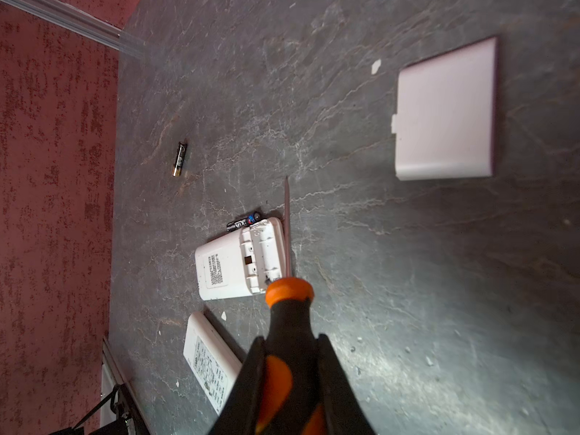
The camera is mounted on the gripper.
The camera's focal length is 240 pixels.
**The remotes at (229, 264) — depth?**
around 8.5 inches

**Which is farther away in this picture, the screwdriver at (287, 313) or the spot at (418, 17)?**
the spot at (418, 17)

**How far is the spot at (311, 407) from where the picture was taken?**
around 2.7 inches

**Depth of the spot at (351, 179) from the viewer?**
around 6.1 inches

